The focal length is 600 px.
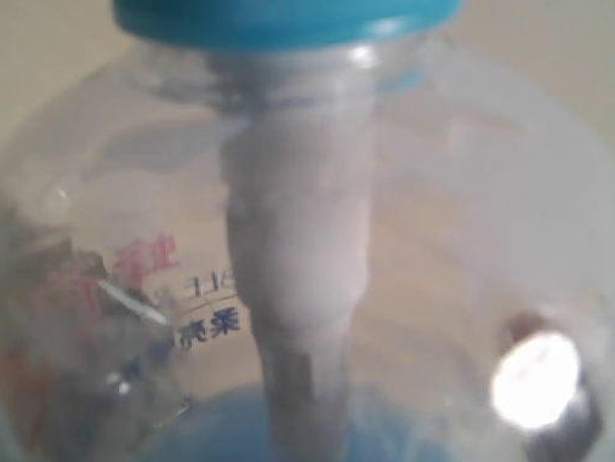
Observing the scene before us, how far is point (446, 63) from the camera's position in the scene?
40.3cm

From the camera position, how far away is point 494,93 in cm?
40.0

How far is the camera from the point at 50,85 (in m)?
0.353

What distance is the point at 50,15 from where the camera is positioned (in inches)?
15.94

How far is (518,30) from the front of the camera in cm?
38.4

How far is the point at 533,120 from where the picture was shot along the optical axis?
40.0 cm

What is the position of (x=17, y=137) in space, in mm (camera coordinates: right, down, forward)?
(-154, -50, 315)

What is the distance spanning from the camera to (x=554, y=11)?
0.370 meters

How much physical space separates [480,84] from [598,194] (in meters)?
0.106

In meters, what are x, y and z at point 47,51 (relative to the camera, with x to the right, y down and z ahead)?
(-0.167, -0.115, 0.376)

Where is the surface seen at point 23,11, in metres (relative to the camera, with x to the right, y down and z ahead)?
(-0.193, -0.149, 0.396)

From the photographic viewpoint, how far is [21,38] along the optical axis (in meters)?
0.375

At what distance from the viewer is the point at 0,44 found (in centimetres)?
36.4
